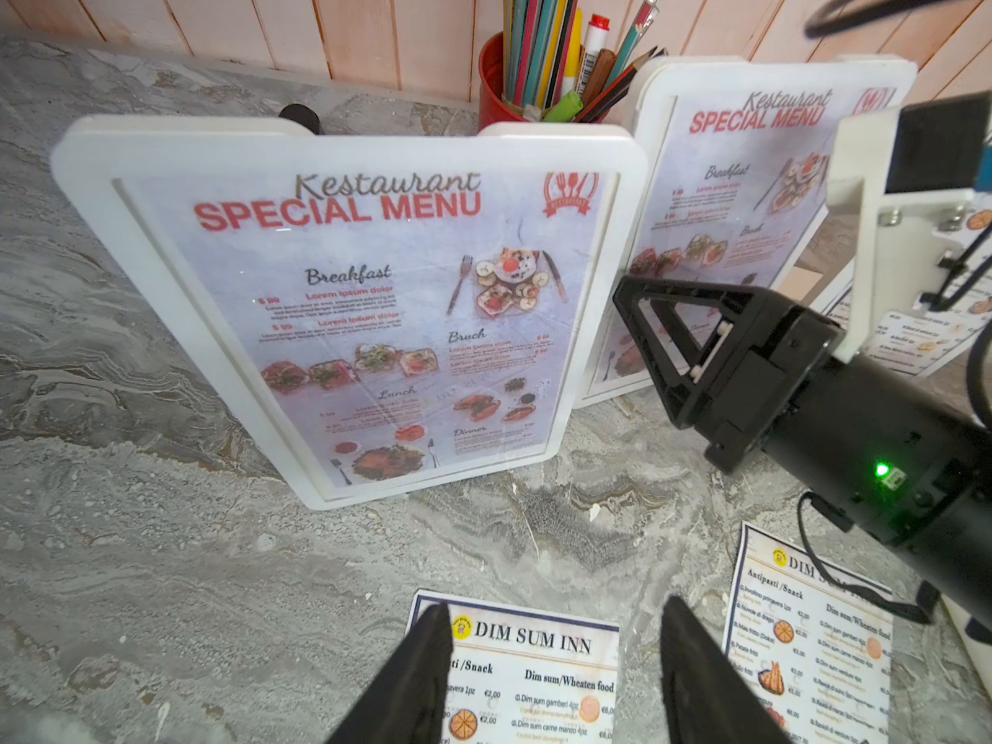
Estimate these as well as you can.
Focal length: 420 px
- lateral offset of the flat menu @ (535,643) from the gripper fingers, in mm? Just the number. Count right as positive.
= -12
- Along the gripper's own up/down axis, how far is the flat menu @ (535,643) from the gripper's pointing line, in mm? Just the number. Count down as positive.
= 177
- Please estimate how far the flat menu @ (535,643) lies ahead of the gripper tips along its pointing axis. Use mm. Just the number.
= 107
